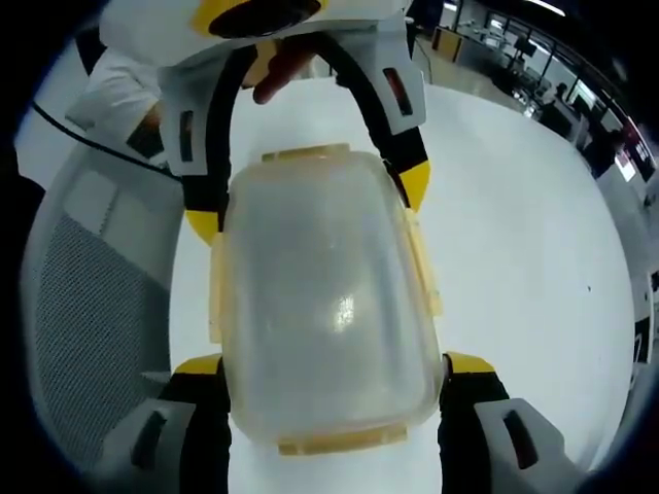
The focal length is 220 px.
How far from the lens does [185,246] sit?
194 millimetres

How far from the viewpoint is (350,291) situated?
147 millimetres

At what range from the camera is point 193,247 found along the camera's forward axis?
0.634 feet

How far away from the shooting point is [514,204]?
8.57 inches

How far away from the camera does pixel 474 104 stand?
33.3cm

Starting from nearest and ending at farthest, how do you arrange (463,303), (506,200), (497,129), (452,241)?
(463,303) < (452,241) < (506,200) < (497,129)

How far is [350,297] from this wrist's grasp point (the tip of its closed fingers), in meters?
0.031

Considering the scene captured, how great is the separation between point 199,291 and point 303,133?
8.99 inches

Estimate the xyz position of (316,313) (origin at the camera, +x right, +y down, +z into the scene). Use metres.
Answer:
(-0.011, 0.040, 0.142)

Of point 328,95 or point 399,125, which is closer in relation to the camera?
point 399,125

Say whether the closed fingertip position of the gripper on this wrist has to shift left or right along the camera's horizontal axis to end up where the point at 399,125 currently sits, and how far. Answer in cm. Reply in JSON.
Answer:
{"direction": "right", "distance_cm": 2.0}

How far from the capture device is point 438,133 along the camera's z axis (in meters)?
0.265

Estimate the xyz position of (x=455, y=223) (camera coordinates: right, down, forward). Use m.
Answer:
(0.129, -0.031, 0.202)

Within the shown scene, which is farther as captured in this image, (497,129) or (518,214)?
(497,129)

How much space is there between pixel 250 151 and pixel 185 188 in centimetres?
17.8

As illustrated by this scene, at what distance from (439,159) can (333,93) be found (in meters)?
0.220

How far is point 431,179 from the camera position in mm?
225

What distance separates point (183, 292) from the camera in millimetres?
175

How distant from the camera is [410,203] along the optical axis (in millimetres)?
126

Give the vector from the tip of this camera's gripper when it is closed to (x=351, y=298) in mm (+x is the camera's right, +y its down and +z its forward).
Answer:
(2, -24, 18)

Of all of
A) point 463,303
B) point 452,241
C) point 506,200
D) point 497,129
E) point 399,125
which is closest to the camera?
point 399,125

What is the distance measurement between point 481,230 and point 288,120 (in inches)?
11.45

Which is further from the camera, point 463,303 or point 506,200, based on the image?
point 506,200

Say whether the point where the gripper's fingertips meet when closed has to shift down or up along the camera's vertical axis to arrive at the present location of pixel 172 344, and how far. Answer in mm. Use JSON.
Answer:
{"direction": "down", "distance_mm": 33}

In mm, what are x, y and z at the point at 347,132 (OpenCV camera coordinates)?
(19, -160, 256)

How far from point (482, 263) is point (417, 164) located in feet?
0.479

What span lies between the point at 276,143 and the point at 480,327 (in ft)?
1.017
